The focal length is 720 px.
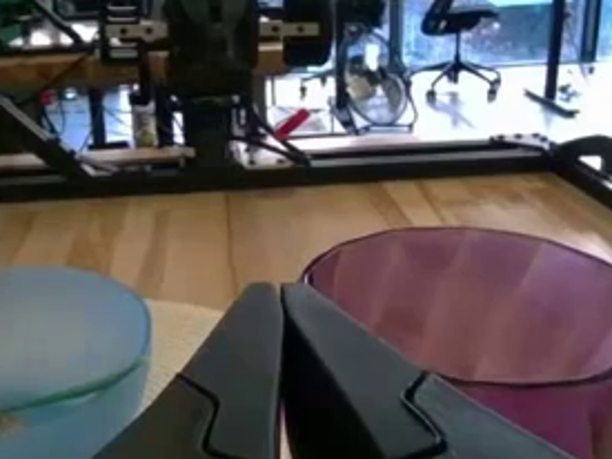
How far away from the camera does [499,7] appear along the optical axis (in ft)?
14.460

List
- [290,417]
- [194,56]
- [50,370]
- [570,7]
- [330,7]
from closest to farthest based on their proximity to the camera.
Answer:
[290,417] → [50,370] → [194,56] → [330,7] → [570,7]

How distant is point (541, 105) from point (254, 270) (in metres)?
4.051

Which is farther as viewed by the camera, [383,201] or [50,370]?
[383,201]

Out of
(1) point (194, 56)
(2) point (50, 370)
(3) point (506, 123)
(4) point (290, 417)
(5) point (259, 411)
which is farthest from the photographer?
(3) point (506, 123)

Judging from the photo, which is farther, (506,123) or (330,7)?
(506,123)

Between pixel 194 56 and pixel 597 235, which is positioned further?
pixel 597 235

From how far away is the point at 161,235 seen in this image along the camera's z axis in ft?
2.124

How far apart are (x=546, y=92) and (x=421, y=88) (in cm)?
71.9

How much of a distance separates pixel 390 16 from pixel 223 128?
3767 mm

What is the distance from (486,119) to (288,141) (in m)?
3.385

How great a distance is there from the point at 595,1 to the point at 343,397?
16.584 feet

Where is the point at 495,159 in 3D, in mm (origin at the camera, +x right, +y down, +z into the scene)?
(197, -75, 788)

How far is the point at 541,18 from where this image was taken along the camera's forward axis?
14.693 ft

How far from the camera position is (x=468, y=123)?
4.000m

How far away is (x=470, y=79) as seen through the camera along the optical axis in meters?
4.654

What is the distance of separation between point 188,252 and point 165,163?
19.6 cm

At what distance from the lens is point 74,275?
1.353ft

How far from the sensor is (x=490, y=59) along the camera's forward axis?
4.542 metres

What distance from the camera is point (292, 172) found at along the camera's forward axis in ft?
2.492

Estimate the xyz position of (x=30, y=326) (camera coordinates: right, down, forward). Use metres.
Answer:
(-0.162, 0.057, 0.413)

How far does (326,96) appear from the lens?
156.19 inches

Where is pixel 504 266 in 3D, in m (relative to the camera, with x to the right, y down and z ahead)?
(0.059, 0.011, 0.228)
